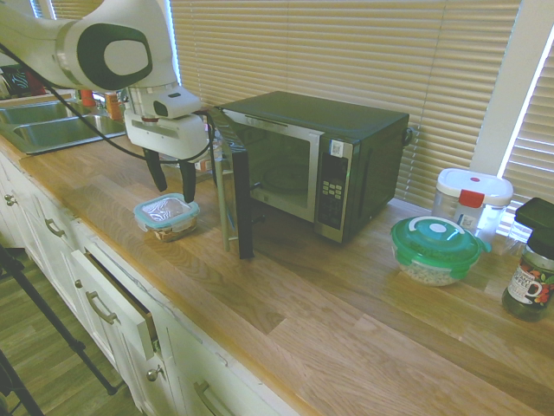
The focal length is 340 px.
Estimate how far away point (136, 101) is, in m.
0.565
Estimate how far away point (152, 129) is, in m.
0.621
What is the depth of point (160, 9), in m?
0.525
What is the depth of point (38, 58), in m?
0.487
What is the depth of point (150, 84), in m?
0.548
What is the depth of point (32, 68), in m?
0.506
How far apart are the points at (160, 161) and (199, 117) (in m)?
0.166
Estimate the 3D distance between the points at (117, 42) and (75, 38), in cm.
5.0
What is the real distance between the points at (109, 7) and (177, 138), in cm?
20.4
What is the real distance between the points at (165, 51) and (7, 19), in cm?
20.2
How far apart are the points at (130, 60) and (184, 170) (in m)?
0.204
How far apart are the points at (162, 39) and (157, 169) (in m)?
0.251
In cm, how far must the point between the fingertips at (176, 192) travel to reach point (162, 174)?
5.0
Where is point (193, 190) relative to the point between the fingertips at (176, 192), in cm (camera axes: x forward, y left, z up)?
-3.2, -4.3, 0.4
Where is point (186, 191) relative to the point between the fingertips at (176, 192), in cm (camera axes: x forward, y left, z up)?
-4.4, -3.3, 0.0
